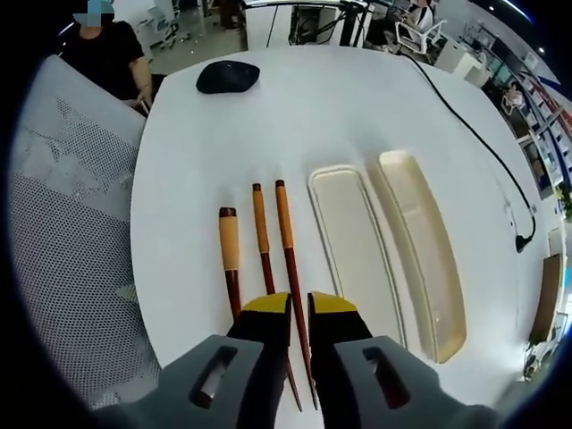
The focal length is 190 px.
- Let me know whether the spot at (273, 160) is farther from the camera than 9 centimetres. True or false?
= True.
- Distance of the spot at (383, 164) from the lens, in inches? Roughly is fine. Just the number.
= 7
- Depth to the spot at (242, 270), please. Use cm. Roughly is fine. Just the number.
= 15
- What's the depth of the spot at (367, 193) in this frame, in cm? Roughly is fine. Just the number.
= 18
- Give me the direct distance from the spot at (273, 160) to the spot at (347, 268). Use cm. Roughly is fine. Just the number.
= 12
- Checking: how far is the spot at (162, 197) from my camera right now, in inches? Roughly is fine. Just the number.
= 7
